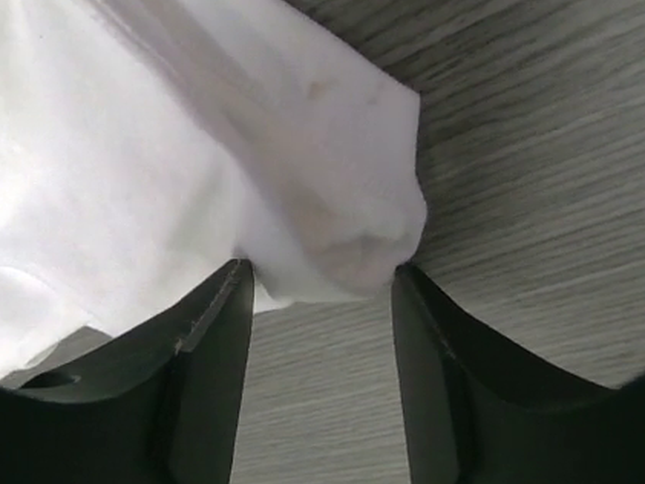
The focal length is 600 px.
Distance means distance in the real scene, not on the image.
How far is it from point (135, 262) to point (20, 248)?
0.034 meters

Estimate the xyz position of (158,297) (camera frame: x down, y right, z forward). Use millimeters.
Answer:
(14, -43, 159)

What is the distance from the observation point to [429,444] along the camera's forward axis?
90mm

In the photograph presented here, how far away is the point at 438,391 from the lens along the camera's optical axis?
0.082 metres

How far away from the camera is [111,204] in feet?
0.486

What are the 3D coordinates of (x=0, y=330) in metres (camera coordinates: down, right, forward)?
(0.027, -0.100, 0.188)

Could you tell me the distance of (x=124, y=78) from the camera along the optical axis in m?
0.130

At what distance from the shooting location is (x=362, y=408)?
0.607 feet

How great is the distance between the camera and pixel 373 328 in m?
0.166

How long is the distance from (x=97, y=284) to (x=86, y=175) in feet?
0.102

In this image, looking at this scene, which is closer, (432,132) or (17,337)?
(432,132)

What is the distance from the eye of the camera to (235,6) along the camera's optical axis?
123mm

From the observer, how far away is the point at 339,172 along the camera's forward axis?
133 mm

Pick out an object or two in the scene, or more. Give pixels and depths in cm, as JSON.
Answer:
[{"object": "shirt", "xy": [68, 112], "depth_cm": 13.9}]

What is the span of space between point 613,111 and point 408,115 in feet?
0.133

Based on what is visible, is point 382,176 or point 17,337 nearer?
point 382,176

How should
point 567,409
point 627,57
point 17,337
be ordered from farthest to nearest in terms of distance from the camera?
point 17,337 → point 627,57 → point 567,409

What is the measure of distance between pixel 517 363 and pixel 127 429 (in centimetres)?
5.3
